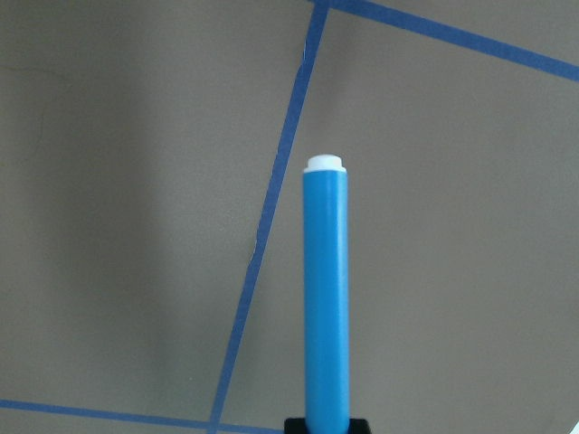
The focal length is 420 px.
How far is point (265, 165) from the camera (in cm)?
31.6
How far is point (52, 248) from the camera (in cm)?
32.8
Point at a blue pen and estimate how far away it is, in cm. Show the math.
Location: (324, 174)
Endpoints: (305, 294), (346, 294)
Span in pixels = 346 − 305 = 41 px
Actual span ≈ 1.3 cm
Distance from the camera = focal length × actual span / span in pixels = 420 × 1.3 / 41 = 13.3 cm
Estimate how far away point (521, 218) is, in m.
0.354
